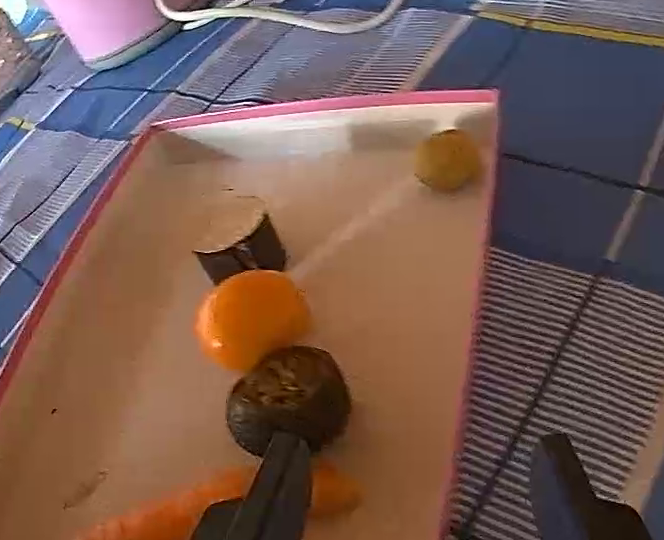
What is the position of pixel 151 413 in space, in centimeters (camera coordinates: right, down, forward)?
(-7.2, 5.5, 22.9)

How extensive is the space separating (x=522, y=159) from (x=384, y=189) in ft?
0.203

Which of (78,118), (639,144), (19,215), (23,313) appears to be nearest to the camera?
(639,144)

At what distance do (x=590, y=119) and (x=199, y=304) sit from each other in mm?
193

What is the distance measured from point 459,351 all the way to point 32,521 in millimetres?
182

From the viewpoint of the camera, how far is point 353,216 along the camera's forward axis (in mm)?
261

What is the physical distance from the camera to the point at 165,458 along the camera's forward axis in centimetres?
21.3

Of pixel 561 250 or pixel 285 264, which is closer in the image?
pixel 561 250

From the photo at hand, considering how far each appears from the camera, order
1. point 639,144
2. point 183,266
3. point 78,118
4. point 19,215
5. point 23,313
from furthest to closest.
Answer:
point 78,118, point 19,215, point 23,313, point 183,266, point 639,144

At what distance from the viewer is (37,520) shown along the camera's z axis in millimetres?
213

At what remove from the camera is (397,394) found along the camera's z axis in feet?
0.655

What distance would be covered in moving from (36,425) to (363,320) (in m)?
0.149

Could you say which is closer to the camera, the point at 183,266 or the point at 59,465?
the point at 59,465

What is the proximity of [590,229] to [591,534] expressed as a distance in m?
0.162

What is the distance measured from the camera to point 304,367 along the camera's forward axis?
189 millimetres

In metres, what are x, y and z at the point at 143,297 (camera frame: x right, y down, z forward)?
(-0.086, 0.012, 0.271)

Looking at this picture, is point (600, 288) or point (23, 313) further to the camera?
point (23, 313)

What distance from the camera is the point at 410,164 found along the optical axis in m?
0.270

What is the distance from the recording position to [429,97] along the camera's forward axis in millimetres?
257

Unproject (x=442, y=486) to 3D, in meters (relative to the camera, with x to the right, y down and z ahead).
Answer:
(0.027, 0.055, 0.147)

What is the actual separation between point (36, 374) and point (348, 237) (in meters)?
0.149

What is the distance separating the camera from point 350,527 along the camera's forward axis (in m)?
0.175

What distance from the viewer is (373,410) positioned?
199mm
